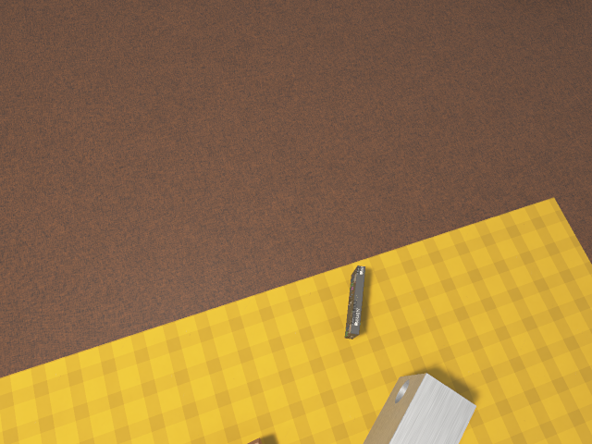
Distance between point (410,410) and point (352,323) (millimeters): 136
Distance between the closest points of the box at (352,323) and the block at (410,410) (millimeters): 83
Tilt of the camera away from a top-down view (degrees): 20
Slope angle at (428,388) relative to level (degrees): 0
